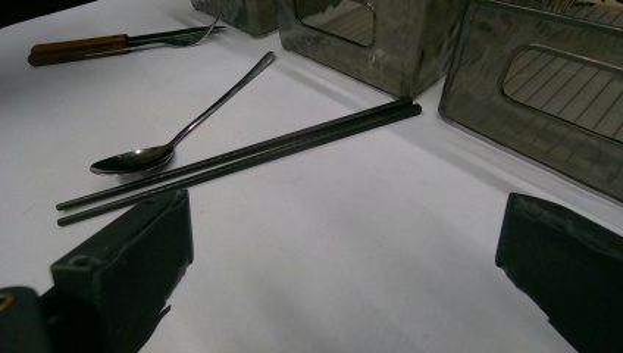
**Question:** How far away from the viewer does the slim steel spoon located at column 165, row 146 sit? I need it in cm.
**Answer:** 22.0 cm

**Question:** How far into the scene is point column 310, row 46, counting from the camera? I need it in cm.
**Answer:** 27.4 cm

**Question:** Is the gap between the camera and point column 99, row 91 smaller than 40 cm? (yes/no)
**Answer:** yes

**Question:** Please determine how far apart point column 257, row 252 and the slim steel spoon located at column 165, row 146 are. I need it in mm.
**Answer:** 111 mm

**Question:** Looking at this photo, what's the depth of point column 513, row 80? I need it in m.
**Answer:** 0.232 m

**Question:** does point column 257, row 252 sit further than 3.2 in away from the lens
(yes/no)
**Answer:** yes

